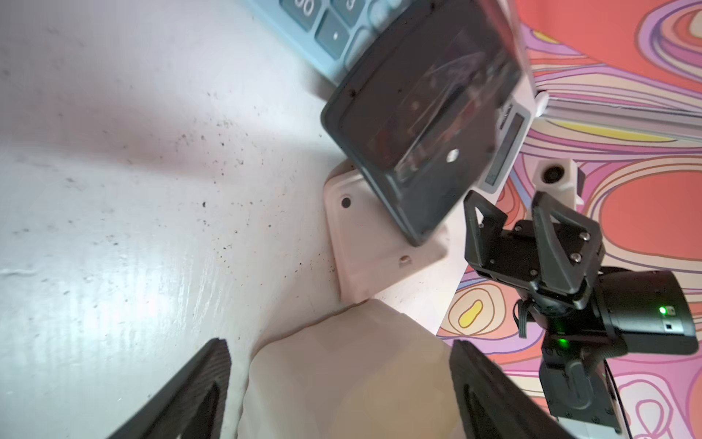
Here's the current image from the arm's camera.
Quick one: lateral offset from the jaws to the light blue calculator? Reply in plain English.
Seen from the wrist camera, the light blue calculator is offset from the fingertips by 1.2 centimeters left.
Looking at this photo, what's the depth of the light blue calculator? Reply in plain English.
The light blue calculator lies at roughly 12.7 centimeters from the camera.
